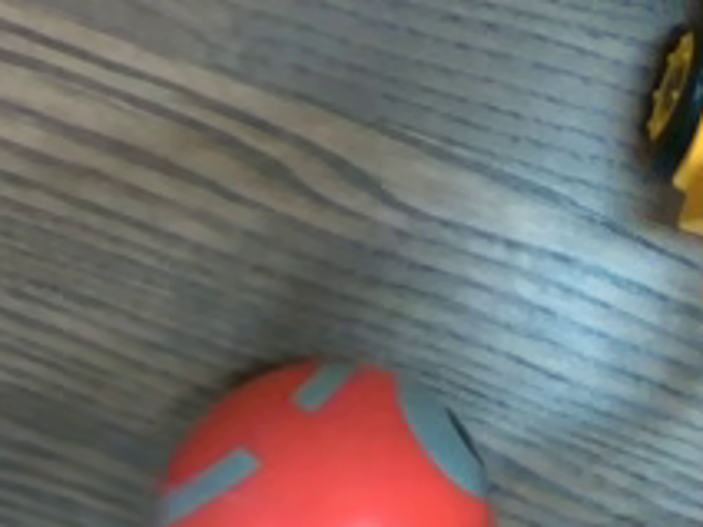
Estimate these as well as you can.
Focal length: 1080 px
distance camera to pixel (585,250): 0.220 metres
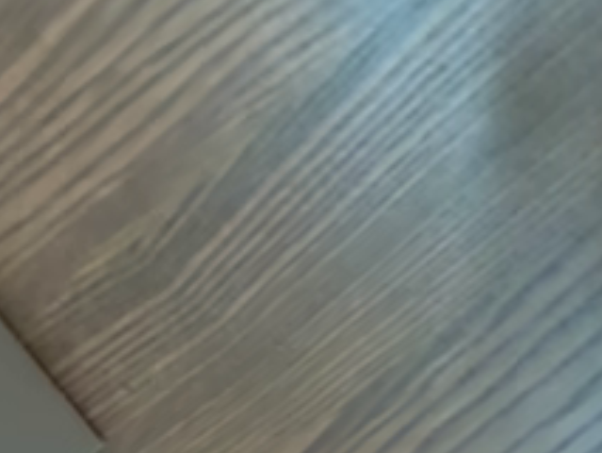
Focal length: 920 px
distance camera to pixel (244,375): 0.335 metres
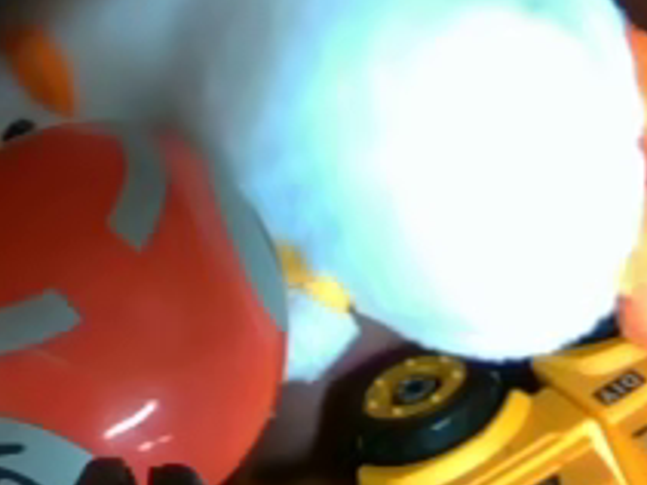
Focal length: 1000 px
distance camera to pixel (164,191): 0.131 metres
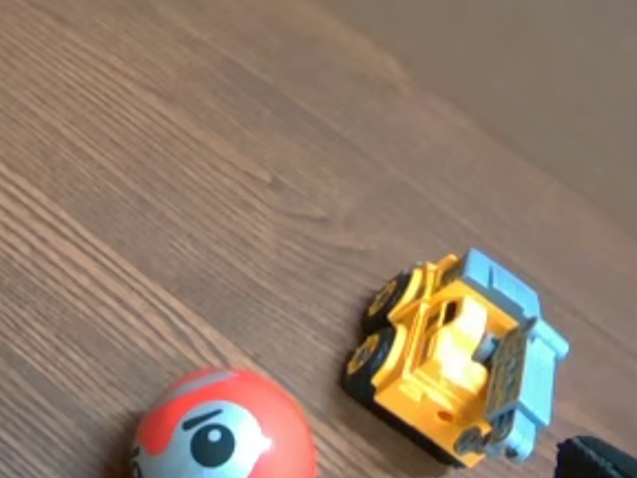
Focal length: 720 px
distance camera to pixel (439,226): 0.469 metres
